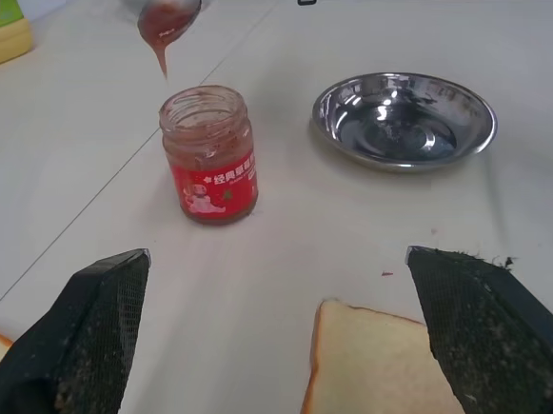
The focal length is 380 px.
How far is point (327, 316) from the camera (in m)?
0.207
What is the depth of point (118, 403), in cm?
7.6
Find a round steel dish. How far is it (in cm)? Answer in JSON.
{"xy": [324, 102], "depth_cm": 32.7}
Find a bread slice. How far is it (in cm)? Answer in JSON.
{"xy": [392, 385], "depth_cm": 18.0}
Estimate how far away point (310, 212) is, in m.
0.272
